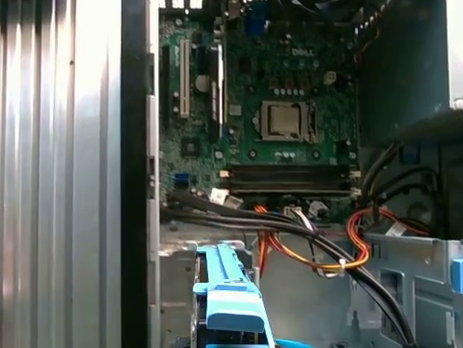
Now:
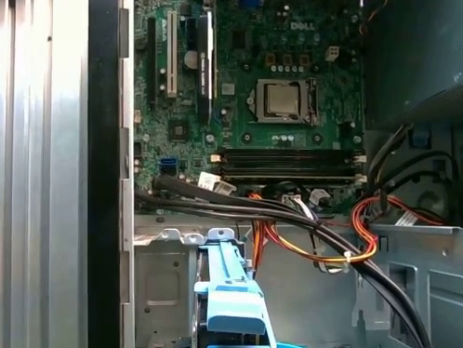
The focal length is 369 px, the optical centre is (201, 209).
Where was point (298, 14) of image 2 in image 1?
[299, 41]
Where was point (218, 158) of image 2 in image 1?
[227, 174]
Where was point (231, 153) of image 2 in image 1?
[238, 168]
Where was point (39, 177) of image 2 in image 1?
[63, 189]
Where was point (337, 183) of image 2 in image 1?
[334, 196]
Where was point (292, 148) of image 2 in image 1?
[293, 163]
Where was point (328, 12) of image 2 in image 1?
[326, 40]
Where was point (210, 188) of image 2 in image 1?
[221, 202]
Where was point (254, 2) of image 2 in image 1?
[259, 31]
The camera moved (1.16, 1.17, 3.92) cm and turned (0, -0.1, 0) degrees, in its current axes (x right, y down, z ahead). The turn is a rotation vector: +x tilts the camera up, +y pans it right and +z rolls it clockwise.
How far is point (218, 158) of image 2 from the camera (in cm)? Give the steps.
In image 1: (227, 174)
Lens distortion: small
With the camera's turn undone = (227, 174) rotated by (0, 0.1, 0) degrees = (228, 174)
Parallax in y = 174 − 158 = 16 px
Pixels from centre = 174 − 209 = -35 px
Depth = (focal length × move down − pixels from centre × move ahead) ÷ parallax = (369 × 1.17 − (-35) × 3.92) ÷ 16 = (431.73 − (-137.2)) ÷ 16 = 568.93 ÷ 16 = 35.6 cm
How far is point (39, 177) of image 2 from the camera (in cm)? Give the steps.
In image 1: (63, 189)
Lens distortion: small
With the camera's turn undone = (63, 189) rotated by (0, 0.1, 0) degrees = (64, 189)
Parallax in x = 64 − 39 = 25 px
Pixels from centre = 64 − 201 = -137 px
Depth = (focal length × move right − pixels from centre × move ahead) ÷ parallax = (369 × 1.16 − (-137) × 3.92) ÷ 25 = (428.04 − (-537.04)) ÷ 25 = 965.08 ÷ 25 = 38.6 cm
